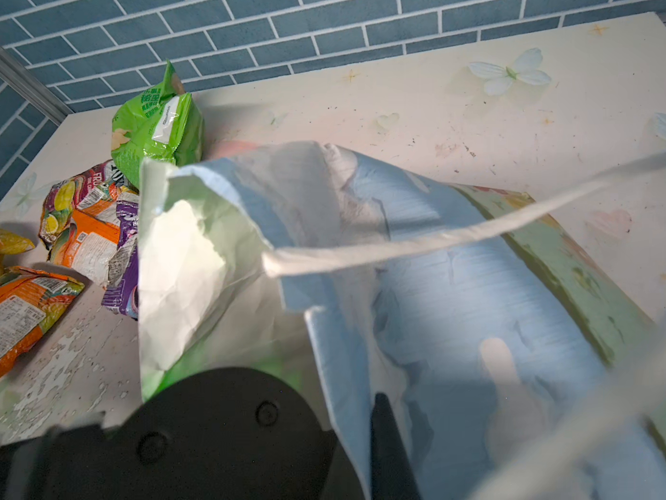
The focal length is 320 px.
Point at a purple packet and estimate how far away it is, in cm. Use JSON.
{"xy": [119, 299], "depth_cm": 35.1}
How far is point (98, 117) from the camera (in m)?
0.67
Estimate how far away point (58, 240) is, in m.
0.43
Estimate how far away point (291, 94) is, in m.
0.57
